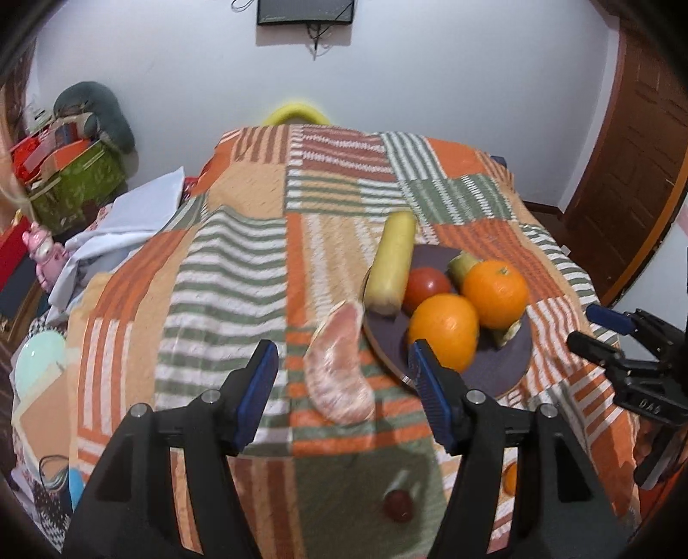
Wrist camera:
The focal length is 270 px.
Query: To centre the dark round plate at pixel <495, 371> in a zoomed-in view, which direction should the image itself be dragged, left or right? Return JSON.
Result: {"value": "left"}
Query: To blur out the part of the dark round plate at pixel <495, 371> for privacy, which half of the image can stay sharp, right or left? Return JSON.
Result: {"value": "left"}
